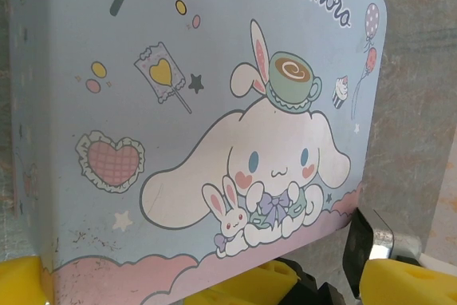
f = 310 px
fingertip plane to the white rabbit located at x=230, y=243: 0.024 meters
